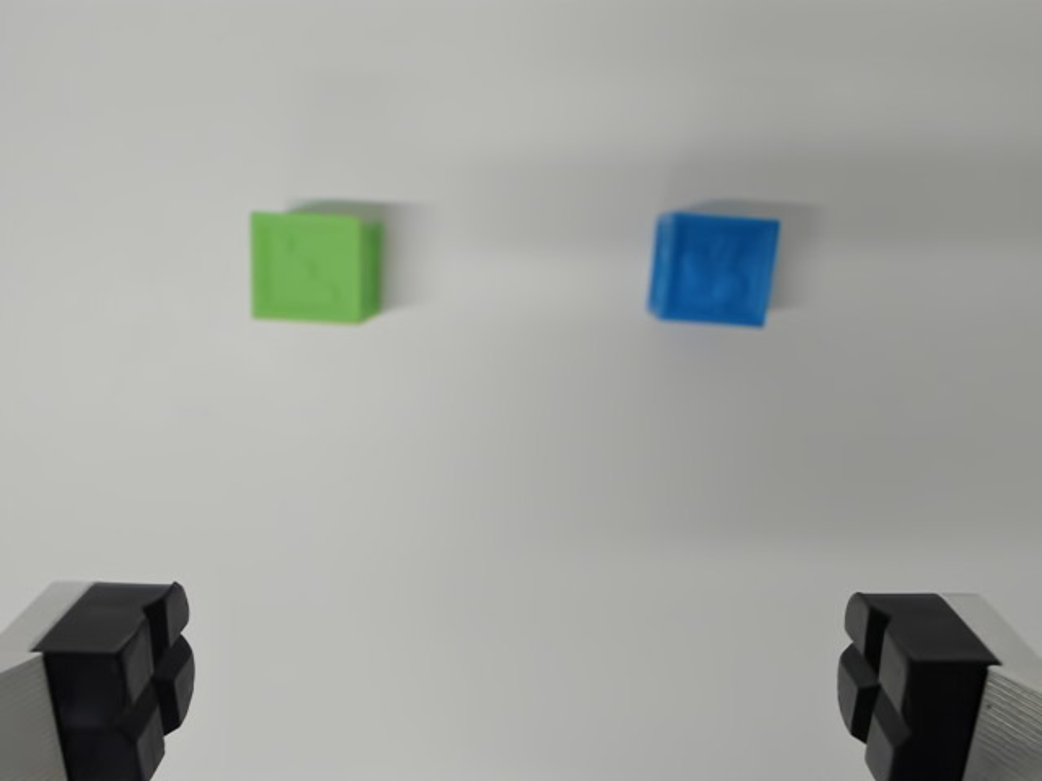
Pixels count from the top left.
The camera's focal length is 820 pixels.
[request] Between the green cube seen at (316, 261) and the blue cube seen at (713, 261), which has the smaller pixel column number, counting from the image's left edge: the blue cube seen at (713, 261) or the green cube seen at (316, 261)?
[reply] the green cube
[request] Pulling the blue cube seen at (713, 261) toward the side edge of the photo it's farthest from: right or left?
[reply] left
